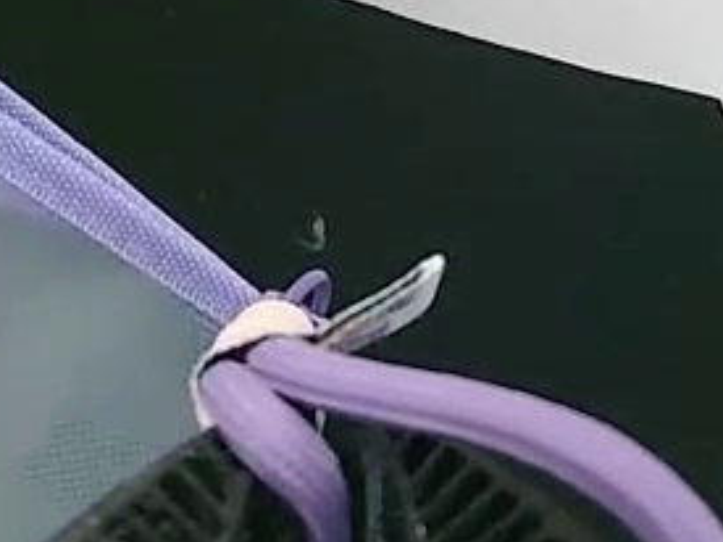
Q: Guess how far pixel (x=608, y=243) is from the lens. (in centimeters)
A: 60.0 cm
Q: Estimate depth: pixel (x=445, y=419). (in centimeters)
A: 12.0 cm
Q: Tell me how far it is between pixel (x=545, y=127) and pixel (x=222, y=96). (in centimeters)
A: 19.0 cm
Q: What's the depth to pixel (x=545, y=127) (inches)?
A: 25.0 in
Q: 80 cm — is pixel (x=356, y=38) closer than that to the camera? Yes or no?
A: Yes
